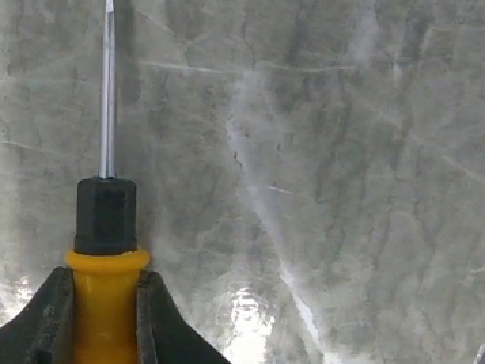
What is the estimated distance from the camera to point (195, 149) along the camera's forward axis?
0.145 meters

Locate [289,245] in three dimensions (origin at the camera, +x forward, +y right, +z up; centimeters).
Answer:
(15.8, 1.2, -1.7)

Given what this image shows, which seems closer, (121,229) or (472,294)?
(121,229)

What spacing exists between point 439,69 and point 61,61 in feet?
0.292

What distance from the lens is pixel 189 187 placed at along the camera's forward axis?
14.8 cm

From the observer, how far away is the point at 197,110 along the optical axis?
14.2cm

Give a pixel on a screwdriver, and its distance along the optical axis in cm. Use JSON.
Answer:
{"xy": [105, 218], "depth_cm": 13.1}

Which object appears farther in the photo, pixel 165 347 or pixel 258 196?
pixel 258 196

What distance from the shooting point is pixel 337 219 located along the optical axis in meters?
0.158

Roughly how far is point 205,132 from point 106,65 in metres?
0.029

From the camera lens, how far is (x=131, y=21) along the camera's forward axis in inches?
5.22

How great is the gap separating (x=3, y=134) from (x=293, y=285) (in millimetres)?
85

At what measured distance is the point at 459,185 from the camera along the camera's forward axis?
162mm

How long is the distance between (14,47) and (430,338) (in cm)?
13.6

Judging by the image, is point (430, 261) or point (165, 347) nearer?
point (165, 347)

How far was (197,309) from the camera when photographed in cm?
15.8

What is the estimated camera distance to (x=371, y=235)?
162 millimetres

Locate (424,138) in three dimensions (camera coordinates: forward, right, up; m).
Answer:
(0.156, 0.044, 0.011)
